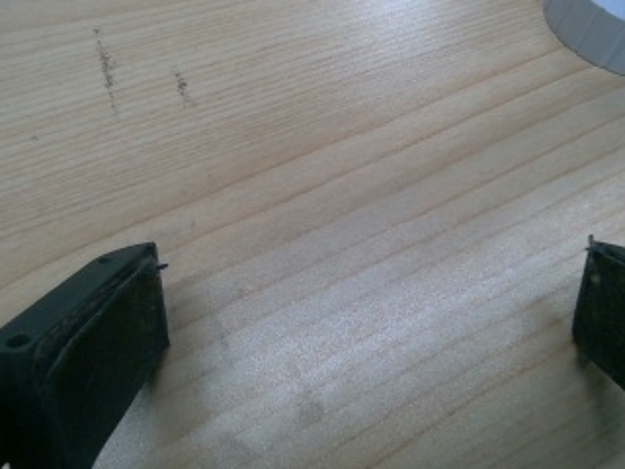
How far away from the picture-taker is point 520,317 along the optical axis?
0.097 m

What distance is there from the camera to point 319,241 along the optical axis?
0.107 meters

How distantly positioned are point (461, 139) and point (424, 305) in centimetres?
5.1

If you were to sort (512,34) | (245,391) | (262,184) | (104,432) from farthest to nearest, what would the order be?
1. (512,34)
2. (262,184)
3. (245,391)
4. (104,432)

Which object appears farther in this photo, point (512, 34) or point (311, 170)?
point (512, 34)

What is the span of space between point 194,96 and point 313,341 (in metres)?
0.083

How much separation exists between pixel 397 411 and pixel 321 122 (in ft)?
0.263

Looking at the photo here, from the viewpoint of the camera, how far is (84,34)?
0.476 ft

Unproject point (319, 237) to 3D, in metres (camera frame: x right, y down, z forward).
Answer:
(0.002, 0.001, 0.108)

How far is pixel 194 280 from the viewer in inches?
4.09

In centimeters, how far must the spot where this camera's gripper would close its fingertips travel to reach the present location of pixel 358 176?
2.3

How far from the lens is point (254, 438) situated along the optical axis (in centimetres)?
8.8

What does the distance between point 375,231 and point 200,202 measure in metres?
0.047

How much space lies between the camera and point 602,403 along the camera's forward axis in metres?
0.088

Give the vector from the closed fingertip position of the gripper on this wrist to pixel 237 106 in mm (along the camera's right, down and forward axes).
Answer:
(-35, -46, 15)

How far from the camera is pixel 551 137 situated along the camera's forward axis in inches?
4.68

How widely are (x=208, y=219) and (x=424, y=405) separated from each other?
69mm

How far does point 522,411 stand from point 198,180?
3.79 inches

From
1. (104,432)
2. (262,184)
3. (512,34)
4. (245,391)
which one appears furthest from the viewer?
(512,34)

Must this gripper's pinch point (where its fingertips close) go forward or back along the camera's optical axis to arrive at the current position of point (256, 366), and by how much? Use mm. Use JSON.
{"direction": "back", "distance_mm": 19}

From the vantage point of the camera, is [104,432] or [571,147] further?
[571,147]

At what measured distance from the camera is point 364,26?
0.142 meters

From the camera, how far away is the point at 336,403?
0.296 feet

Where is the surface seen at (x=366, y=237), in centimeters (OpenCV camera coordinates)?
(1.4, 0.1, 10.7)

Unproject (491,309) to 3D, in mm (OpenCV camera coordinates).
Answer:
(42, 18, 98)

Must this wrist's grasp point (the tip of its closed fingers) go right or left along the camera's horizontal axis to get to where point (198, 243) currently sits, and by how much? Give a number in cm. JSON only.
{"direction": "left", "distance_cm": 4.1}
